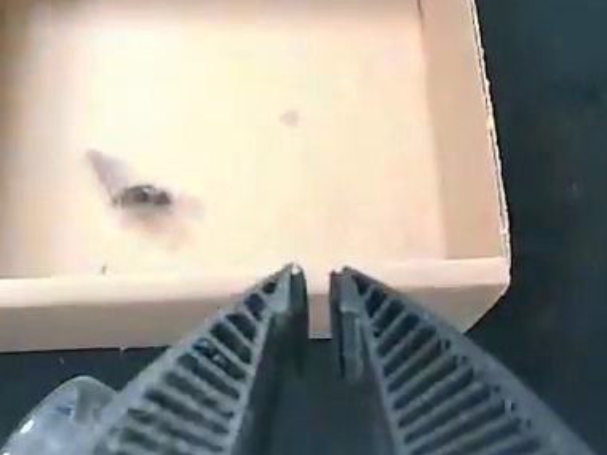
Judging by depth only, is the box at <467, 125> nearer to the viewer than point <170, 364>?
no

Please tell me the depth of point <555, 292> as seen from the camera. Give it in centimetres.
~22.4 centimetres

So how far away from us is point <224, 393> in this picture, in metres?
~0.102 metres

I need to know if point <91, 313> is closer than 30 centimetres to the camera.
yes

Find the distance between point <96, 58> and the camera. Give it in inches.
~9.9 inches

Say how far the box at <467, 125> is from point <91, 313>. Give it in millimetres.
~112 millimetres

